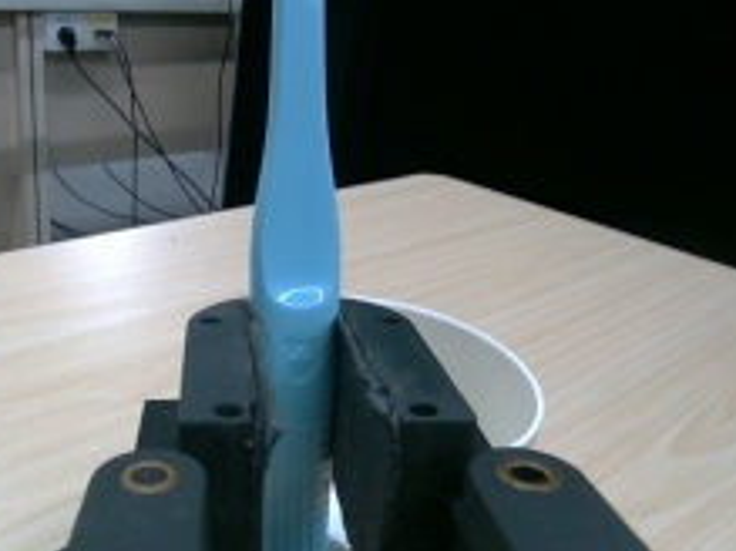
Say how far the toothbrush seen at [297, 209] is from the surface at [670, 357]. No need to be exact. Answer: 38 centimeters or so.
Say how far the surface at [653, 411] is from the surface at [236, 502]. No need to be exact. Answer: 33 centimeters or so.
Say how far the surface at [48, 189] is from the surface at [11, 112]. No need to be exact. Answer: 20 centimeters or so.
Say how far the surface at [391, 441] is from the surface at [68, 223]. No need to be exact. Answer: 186 centimeters or so.
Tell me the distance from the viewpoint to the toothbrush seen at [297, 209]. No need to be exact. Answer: Maybe 10 centimeters.
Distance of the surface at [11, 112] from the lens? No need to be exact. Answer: About 145 centimeters from the camera.
